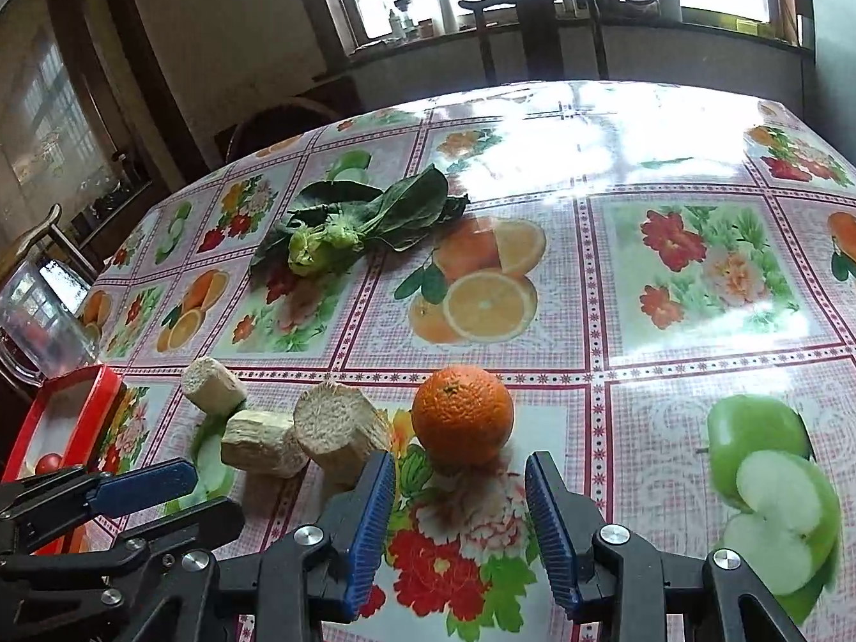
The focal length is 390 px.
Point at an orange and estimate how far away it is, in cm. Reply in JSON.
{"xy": [464, 417], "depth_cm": 12.5}
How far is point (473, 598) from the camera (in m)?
0.11
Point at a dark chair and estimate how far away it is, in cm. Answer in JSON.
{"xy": [536, 29], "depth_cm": 87.6}
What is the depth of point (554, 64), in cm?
94.7
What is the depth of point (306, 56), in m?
1.12
